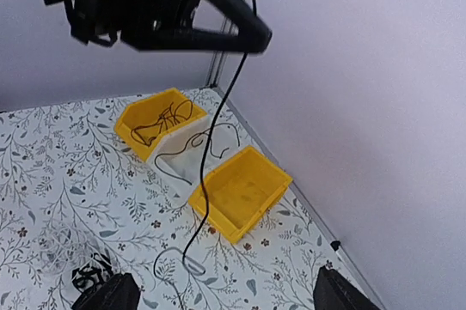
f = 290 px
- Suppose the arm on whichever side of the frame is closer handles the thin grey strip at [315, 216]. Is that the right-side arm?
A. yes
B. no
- A.
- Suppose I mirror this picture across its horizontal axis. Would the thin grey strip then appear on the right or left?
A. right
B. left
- A.
